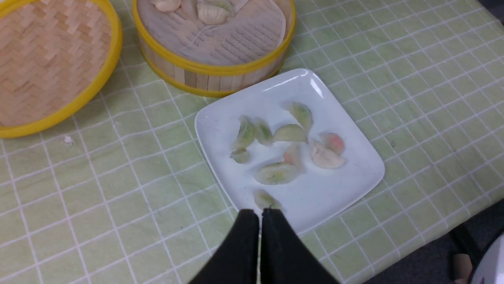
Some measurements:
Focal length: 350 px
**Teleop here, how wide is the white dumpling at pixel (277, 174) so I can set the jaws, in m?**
approximately 0.032 metres

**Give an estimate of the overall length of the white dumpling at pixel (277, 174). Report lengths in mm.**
approximately 65 millimetres

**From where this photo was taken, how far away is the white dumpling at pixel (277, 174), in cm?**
approximately 50.9 centimetres

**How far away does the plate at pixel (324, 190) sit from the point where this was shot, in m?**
approximately 0.525 metres

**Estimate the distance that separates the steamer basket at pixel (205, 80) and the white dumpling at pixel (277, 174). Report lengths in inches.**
approximately 7.0 inches

